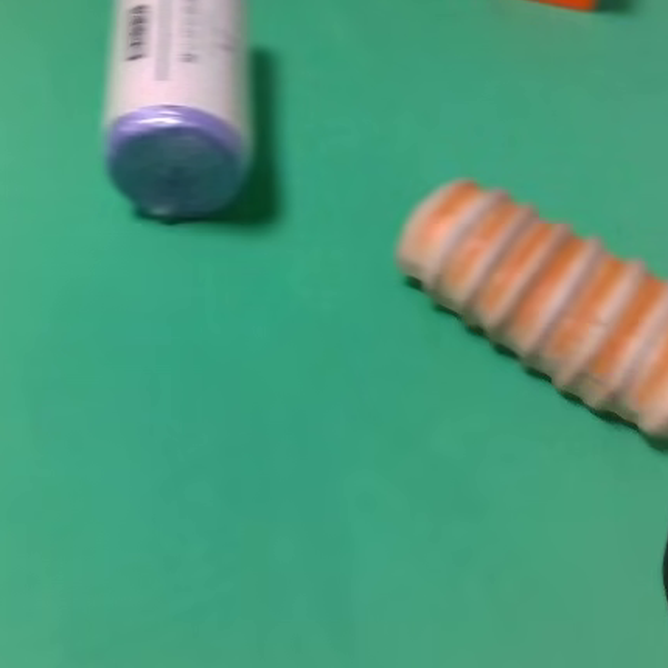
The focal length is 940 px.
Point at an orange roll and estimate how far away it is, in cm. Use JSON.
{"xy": [615, 333], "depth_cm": 36.8}
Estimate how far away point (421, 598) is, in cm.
34.4
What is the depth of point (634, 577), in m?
0.354
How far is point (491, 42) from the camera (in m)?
0.508
